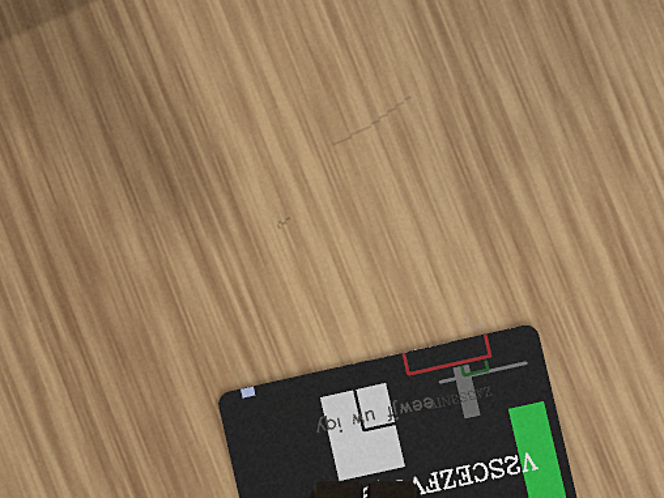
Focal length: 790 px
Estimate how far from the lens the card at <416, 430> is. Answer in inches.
8.1
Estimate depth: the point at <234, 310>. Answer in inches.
8.3
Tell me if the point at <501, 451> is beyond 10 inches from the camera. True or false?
False
